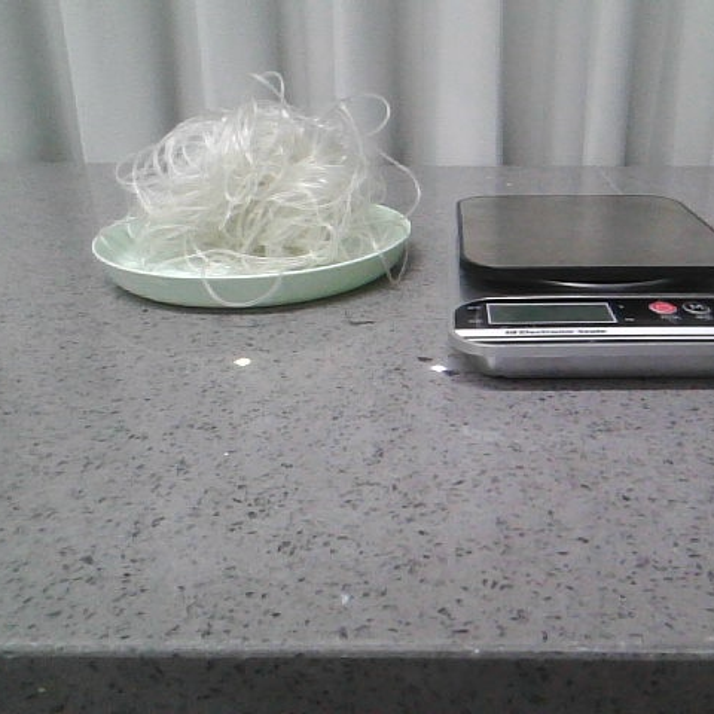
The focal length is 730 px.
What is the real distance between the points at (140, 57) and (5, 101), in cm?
15.5
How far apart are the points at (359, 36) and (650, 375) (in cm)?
56.0
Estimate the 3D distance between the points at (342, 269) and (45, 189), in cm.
60.0
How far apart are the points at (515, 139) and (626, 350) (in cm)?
59.4
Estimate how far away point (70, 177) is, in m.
0.855
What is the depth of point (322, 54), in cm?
78.3
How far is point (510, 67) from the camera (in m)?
0.797
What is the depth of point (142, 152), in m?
0.774
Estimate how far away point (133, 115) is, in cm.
75.8
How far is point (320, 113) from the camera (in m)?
0.806
